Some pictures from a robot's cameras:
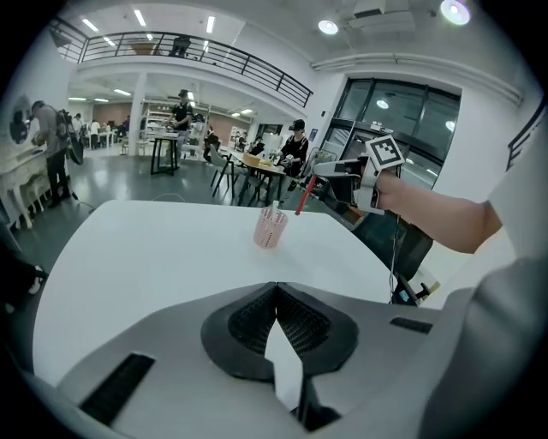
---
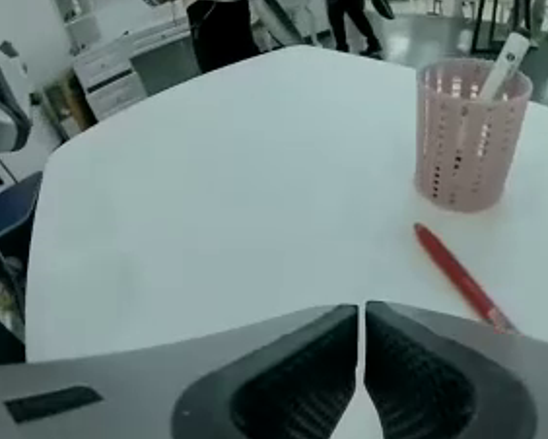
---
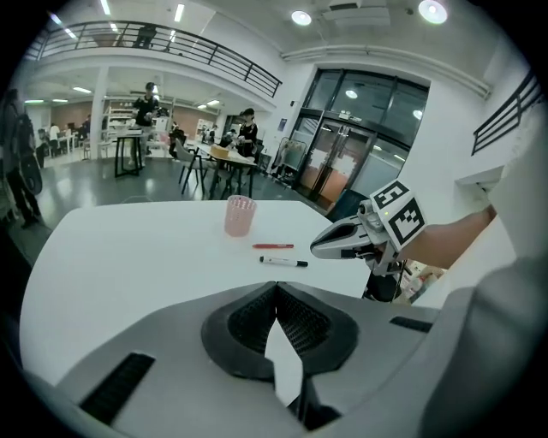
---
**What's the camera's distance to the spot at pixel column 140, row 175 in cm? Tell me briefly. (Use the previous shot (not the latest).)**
Roughly 39.3 cm.

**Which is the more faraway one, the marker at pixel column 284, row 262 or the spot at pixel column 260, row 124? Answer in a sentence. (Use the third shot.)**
It's the spot at pixel column 260, row 124.

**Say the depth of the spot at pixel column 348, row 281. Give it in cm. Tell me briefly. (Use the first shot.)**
About 39.1 cm.

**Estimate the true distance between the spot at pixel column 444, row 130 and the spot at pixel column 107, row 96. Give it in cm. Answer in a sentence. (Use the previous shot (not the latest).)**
They're about 238.0 cm apart.

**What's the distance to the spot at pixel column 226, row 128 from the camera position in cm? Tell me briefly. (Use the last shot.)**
Approximately 478.6 cm.

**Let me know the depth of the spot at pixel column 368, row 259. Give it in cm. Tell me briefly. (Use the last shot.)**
Roughly 20.2 cm.

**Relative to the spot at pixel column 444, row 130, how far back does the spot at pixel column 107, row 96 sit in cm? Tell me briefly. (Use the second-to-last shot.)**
by 180.1 cm

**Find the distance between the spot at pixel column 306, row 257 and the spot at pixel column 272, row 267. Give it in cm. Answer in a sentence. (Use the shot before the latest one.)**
It's about 2.7 cm.

